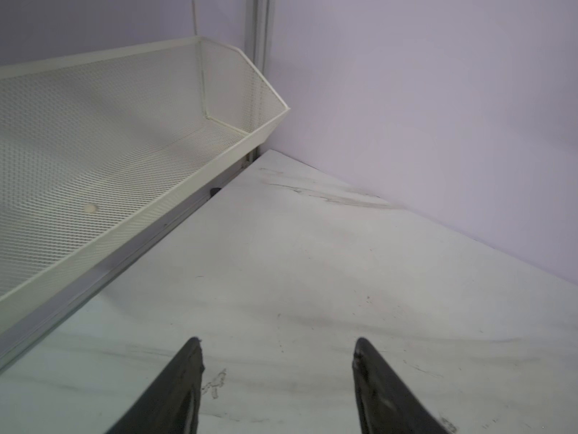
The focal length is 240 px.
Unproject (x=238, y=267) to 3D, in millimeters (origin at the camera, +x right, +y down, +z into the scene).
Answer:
(-73, 67, 349)

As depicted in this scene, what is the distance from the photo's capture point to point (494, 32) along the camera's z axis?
1.020 ft

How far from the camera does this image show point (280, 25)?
0.420 m

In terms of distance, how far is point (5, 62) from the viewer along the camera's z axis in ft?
0.567

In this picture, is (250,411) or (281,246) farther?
(281,246)

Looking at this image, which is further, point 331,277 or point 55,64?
point 331,277

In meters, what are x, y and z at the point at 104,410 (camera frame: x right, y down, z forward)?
(-0.174, 0.170, 0.226)

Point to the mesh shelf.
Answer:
(90, 157)

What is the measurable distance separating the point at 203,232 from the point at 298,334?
0.199 meters

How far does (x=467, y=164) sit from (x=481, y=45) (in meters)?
0.155

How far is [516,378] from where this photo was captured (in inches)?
12.00

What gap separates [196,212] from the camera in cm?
40.4

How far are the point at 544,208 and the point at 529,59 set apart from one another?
0.206 m

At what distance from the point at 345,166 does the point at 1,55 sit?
464 mm

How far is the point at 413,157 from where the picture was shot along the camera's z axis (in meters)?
0.432

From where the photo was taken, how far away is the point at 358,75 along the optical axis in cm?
40.5

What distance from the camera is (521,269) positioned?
423 mm

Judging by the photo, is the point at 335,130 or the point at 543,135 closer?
the point at 543,135
